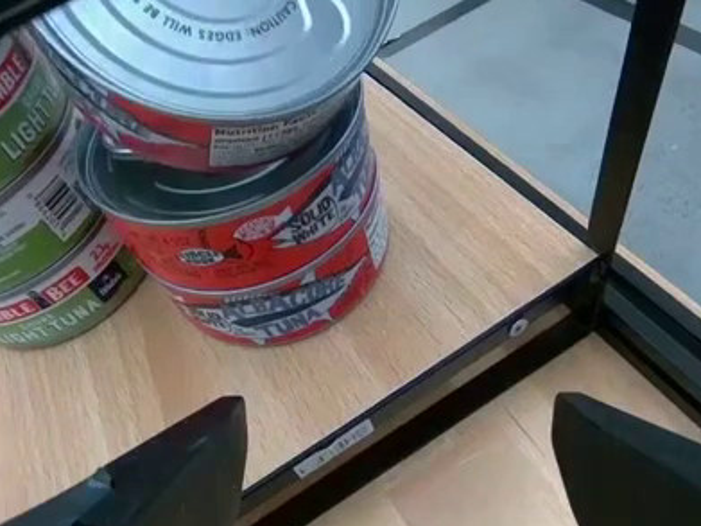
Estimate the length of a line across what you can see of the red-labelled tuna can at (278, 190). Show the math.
Real size ≈ 8.1 cm
Opposite edges: (111, 220), (376, 174)
Size in pixels = √((376 − 111)² + (220 − 174)²) = 269 px
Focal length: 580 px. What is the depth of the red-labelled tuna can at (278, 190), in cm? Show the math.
Distance from the camera = focal length × real size ÷ size in pixels = 580 × 8.1 ÷ 269 = 17.5 cm
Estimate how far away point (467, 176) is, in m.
0.23
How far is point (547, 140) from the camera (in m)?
1.17
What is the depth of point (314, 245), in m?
0.17
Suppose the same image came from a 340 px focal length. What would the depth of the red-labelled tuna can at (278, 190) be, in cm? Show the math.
Distance from the camera = focal length × real size ÷ size in pixels = 340 × 8.1 ÷ 269 = 10.2 cm
